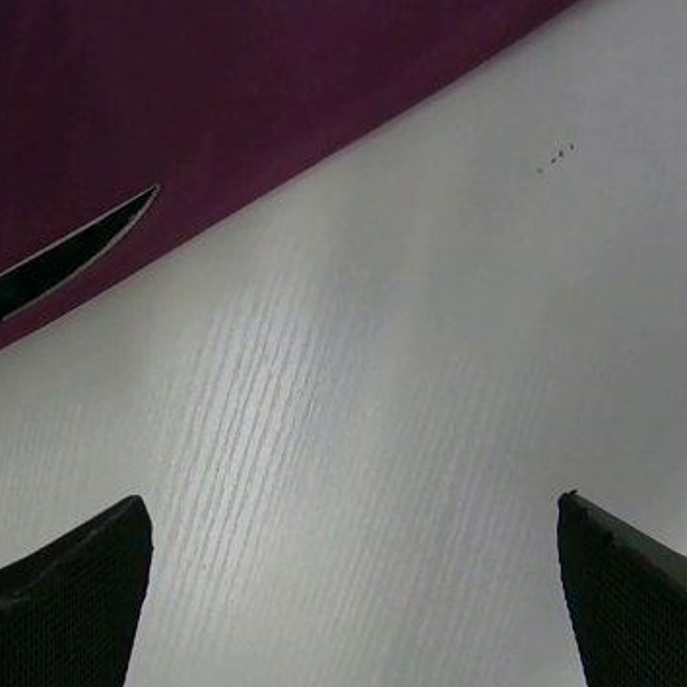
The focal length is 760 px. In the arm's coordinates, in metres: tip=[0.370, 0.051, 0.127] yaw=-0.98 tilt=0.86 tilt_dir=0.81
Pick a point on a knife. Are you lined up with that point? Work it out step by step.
Knife: pixel (49, 268)
Spot straight below the gripper: (436, 455)
Gap right in the picture ~ -0.152 m
Gap up in the picture ~ 0.071 m
Picture right, in the arm's axes = (cos(yaw), sin(yaw)) = (cos(-0.98), sin(-0.98)) = (0.557, -0.830)
Picture up, in the arm's axes = (-sin(yaw), cos(yaw)) = (0.830, 0.557)
Move = gap right * picture right + gap up * picture up = -0.152 * (0.557, -0.830) + 0.071 * (0.830, 0.557) = (-0.026, 0.166) m
New position = tip + move = (0.370, 0.051) + (-0.026, 0.166) = (0.344, 0.217) m
Distance to move = sqrt((-0.026)**2 + 0.166**2) = 0.168 m
Lined up (within 0.02 m)? 0.168 >= 0.02, so no
